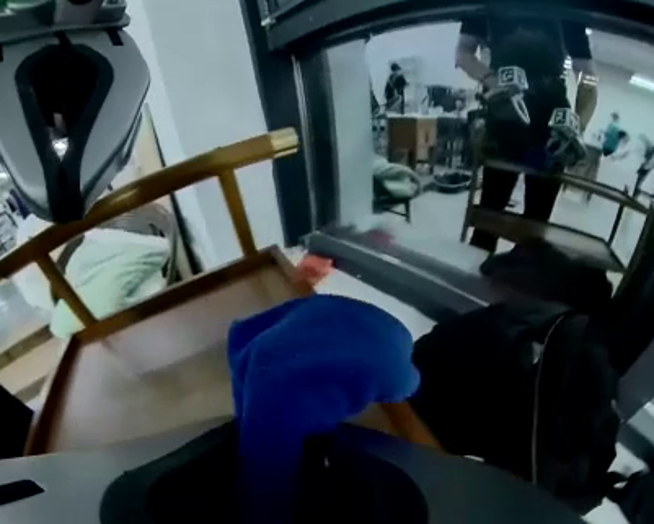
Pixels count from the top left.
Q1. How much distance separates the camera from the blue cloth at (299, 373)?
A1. The distance between the lens and the blue cloth at (299, 373) is 3.4in.

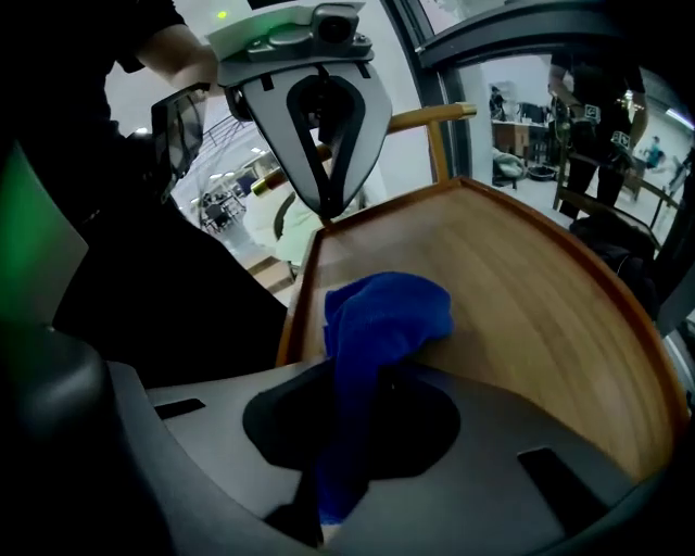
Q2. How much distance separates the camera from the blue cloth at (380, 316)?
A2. The distance between the lens and the blue cloth at (380, 316) is 4.0in.

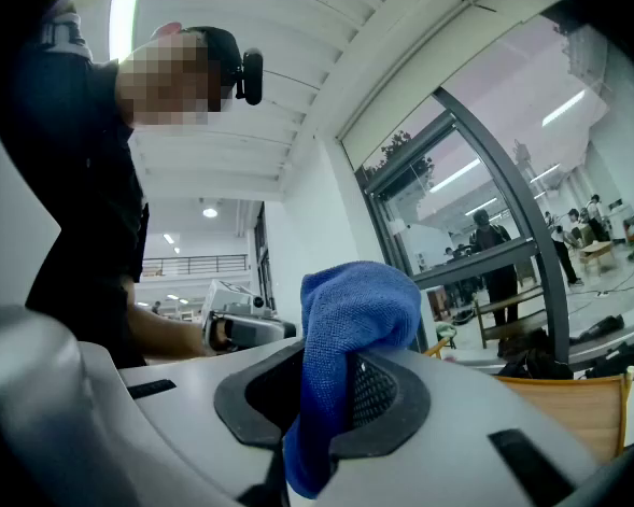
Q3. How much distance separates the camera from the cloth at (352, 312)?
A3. The distance between the lens and the cloth at (352, 312) is 3.3in.

